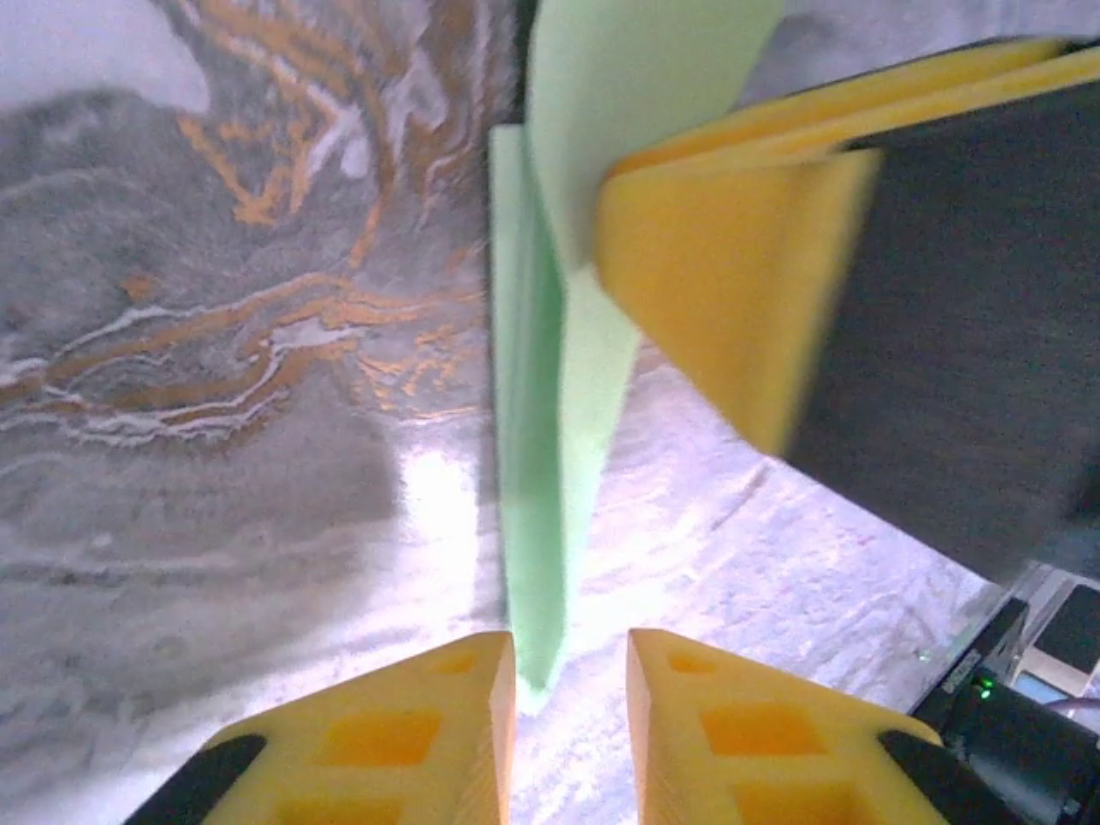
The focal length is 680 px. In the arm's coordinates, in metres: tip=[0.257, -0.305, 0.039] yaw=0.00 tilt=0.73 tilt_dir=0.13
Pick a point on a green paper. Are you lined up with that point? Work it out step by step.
Green paper: pixel (628, 73)
Spot straight below the gripper: (461, 583)
Gap right in the image ≈ 0.032 m
Gap up in the image ≈ 0.078 m
Image right, in the arm's axes = (cos(yaw), sin(yaw)) = (cos(0.00), sin(0.00)) = (1.000, 0.000)
Image up, in the arm's axes = (-sin(yaw), cos(yaw)) = (0.000, 1.000)
Move = gap right × image right + gap up × image up = 0.032 × (1.000, 0.000) + 0.078 × (0.000, 1.000) = (0.032, 0.078) m
New position = tip + move = (0.257, -0.305) + (0.032, 0.078) = (0.289, -0.227) m
Length of the move = √(0.032² + 0.078²) = 0.084 m
Lined up (within 0.02 m)? 0.084 ≥ 0.02, so no
